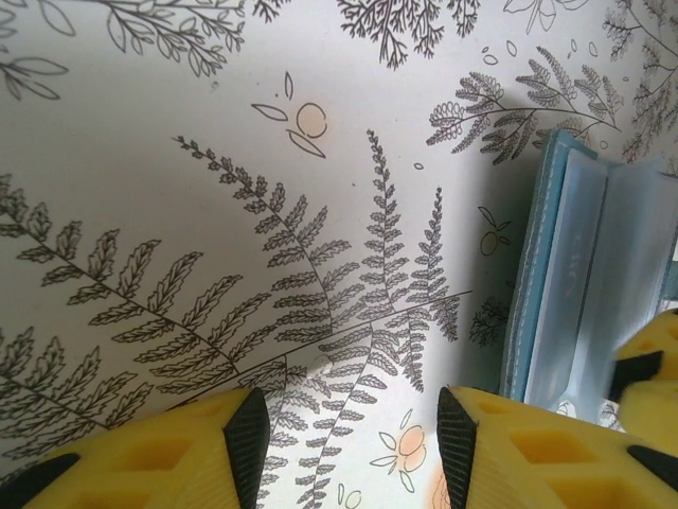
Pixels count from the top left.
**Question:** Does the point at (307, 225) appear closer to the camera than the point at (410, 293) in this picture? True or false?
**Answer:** True.

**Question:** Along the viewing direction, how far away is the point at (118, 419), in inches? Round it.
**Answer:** 3 inches.

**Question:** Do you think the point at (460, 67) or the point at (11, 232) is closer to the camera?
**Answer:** The point at (11, 232).

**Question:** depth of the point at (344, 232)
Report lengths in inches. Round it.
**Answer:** 4 inches.

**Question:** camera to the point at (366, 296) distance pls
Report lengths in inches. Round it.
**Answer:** 4 inches.

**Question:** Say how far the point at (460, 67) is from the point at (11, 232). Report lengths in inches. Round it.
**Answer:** 4 inches.

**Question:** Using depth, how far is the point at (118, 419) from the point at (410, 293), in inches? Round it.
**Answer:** 3 inches.

